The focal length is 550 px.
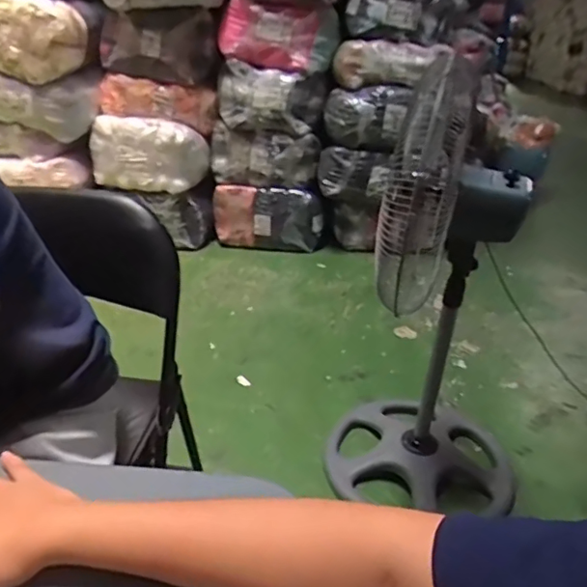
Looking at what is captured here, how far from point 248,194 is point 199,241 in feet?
1.010

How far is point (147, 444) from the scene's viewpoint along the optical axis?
36.32 inches

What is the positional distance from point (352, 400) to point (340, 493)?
0.402 metres

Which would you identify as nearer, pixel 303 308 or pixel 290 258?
pixel 303 308

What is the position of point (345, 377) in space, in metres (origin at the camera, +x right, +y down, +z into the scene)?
(0.169, 0.273, 1.783)

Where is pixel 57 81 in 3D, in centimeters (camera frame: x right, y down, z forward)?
(-87.1, -78.2, 201.5)

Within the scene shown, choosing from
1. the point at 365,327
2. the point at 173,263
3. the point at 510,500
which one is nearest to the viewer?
the point at 173,263

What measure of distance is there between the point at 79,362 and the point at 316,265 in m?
1.721

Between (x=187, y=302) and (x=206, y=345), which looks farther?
(x=187, y=302)

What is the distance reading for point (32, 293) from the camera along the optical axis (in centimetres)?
69.2

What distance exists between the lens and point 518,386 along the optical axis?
5.959ft

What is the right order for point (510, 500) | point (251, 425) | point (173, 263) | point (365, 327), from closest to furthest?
point (173, 263)
point (510, 500)
point (251, 425)
point (365, 327)

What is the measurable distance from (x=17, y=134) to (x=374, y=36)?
53.61 inches

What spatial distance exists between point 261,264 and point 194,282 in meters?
0.315

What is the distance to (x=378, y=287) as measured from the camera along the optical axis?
978mm

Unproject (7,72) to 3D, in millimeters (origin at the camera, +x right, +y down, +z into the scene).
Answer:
(-1014, -781, 1934)

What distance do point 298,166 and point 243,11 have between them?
616 mm

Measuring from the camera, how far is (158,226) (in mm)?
903

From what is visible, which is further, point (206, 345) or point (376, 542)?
point (206, 345)

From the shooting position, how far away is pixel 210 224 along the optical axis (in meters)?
2.381

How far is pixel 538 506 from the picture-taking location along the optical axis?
1.382 m

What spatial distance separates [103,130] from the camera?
210.0 cm

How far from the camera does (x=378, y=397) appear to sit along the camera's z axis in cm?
172.0
